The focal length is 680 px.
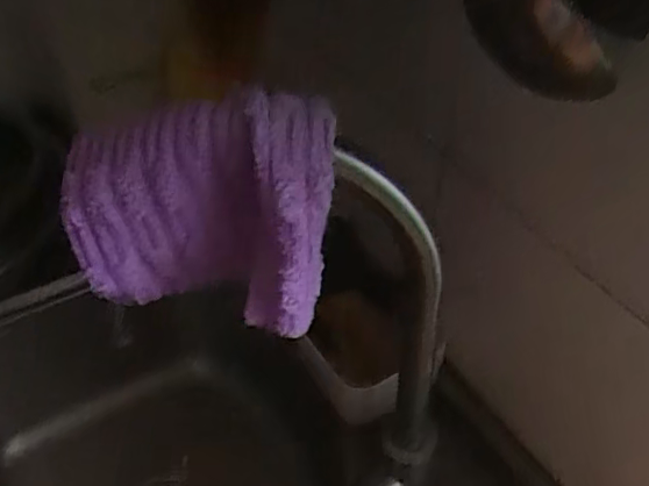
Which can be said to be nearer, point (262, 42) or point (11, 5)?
point (262, 42)

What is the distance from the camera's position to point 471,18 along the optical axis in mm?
348

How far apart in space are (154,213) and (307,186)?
0.278 feet

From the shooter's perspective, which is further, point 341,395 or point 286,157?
point 341,395

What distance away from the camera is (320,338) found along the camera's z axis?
592 mm

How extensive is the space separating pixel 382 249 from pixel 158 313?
488 mm

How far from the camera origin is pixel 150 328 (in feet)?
3.075

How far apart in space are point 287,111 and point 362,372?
349 mm

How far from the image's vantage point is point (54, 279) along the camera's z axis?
0.752 m

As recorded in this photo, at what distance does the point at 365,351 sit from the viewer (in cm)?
60.3

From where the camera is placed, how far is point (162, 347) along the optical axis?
956mm

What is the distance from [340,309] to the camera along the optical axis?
572 mm

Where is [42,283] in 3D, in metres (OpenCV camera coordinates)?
(-0.309, 0.044, 0.743)

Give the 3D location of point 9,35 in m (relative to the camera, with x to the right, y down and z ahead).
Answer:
(-0.350, -0.231, 0.756)

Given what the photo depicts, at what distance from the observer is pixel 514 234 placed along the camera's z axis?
1.689 feet

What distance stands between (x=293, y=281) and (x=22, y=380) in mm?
728

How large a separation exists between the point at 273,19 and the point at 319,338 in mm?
281

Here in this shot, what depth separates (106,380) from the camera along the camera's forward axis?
0.965 metres

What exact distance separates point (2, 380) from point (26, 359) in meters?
0.045

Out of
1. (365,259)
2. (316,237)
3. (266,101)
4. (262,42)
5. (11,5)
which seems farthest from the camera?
(11,5)

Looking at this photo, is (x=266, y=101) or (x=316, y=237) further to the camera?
(x=316, y=237)

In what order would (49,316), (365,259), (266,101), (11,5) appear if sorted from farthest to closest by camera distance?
(49,316) > (11,5) > (365,259) > (266,101)

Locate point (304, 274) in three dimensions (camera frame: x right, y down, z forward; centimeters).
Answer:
(-1.1, 1.7, 35.4)
